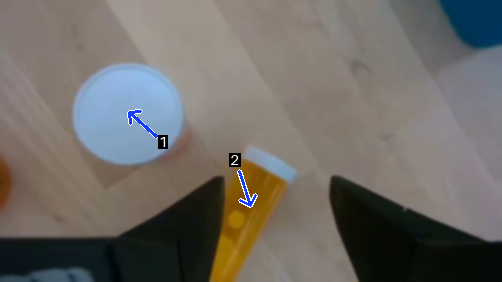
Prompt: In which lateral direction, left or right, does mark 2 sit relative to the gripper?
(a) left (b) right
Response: a

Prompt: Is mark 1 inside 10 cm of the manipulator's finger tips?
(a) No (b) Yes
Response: b

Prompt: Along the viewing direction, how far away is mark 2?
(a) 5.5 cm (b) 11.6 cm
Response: b

